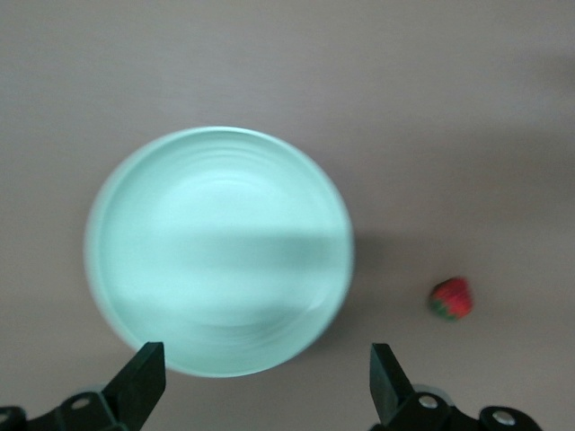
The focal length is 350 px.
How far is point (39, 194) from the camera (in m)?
0.27
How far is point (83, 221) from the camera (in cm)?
27.9
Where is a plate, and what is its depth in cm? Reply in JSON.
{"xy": [144, 260], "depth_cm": 28.2}
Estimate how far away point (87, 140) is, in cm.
27.1
